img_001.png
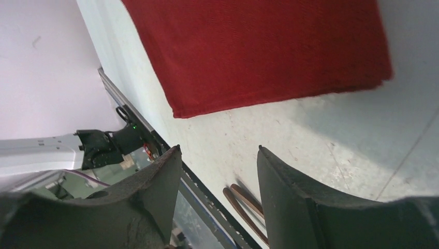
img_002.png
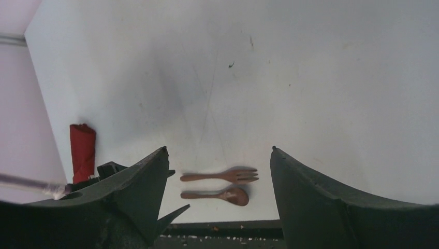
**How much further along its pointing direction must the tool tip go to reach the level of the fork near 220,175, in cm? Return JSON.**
{"value_cm": 9}

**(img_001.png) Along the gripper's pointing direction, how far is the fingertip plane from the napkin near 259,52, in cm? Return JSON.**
{"value_cm": 5}

